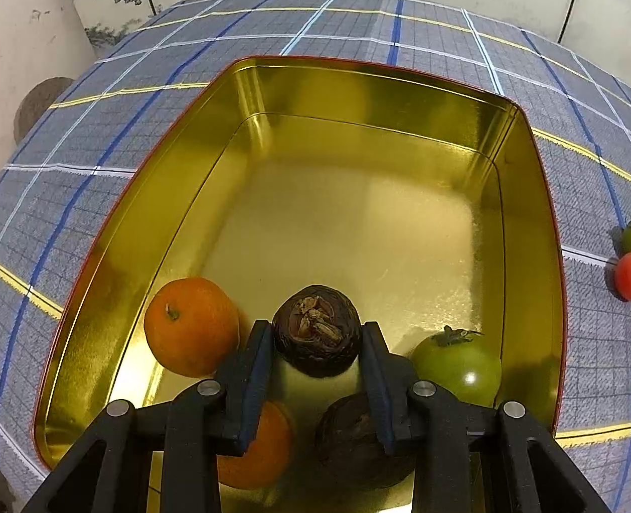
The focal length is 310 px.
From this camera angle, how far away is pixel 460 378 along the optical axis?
0.088 metres

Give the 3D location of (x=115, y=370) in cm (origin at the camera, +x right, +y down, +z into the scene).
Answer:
(-9.8, 5.7, 12.0)

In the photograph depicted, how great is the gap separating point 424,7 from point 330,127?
1.152 feet

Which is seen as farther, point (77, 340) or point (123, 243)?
point (123, 243)

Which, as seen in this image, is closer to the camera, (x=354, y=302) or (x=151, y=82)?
(x=354, y=302)

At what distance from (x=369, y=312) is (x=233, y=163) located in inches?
4.66

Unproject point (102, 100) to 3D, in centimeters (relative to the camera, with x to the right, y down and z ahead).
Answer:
(-23.8, -17.2, 24.9)

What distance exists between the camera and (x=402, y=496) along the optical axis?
0.315ft

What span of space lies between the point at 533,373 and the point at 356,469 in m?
0.072

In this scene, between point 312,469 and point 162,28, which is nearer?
point 312,469

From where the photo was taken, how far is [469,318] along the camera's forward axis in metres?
0.130

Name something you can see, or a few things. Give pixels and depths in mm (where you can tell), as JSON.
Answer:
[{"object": "green tomato", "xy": [461, 369], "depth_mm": 89}, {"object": "orange", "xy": [190, 325], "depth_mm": 104}, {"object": "dark brown water chestnut", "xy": [318, 337]}, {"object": "gold tin", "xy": [533, 210], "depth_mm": 113}]

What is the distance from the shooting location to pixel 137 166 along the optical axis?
0.622ft

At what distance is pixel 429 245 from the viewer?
0.148 metres

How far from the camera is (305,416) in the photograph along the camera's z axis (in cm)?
11.6

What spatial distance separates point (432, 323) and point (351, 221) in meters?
0.065

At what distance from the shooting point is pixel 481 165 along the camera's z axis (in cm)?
17.1

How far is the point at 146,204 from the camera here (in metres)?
0.126
